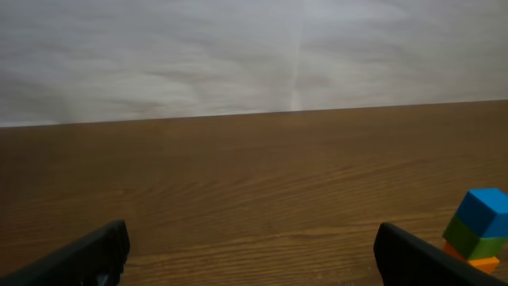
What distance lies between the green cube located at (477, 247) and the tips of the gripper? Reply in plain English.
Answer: From the end effector fingertips to the green cube located at (477, 247) it is 22.7 cm.
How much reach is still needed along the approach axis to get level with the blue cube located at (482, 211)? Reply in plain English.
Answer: Moving straight along its axis, the tool tip reaches the level of the blue cube located at (482, 211) after 10.1 cm.
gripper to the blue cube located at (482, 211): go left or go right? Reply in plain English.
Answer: In the photo, the blue cube located at (482, 211) is found to the right of the gripper.
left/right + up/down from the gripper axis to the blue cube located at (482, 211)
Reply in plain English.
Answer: Aligning the claw with the blue cube located at (482, 211) in the gripper frame takes 18.2 cm to the right and 6.6 cm down.
